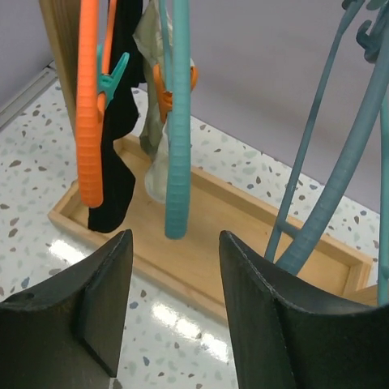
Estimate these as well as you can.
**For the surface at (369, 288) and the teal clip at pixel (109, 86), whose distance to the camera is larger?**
the surface at (369, 288)

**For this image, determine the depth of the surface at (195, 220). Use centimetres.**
65.1 centimetres

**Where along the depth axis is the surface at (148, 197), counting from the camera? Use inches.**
25.9 inches

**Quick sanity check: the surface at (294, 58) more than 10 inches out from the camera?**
yes

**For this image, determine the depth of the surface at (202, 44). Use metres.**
0.610 metres

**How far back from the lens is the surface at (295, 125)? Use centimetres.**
65.3 centimetres

